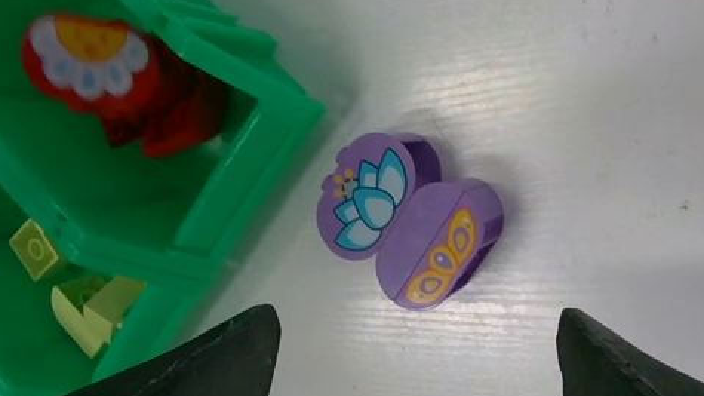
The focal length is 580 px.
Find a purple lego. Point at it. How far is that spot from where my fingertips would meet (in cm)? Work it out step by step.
Where the fingertips would meet: at (414, 321), depth ≈ 14.9 cm
Purple lego: at (386, 203), depth ≈ 26.4 cm
Forward = object depth - fingertip depth = 26.4 - 14.9 = 11.5 cm
Right of the fingertips ≈ -1.7 cm
Down from the fingertips ≈ -3.9 cm
Total distance = √(forward² + right² + down²) = √(11.5² + (-1.7)² + (-3.9)²) = 12.3 cm
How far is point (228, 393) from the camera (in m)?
0.117
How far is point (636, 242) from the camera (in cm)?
25.6
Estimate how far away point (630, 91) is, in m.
0.246
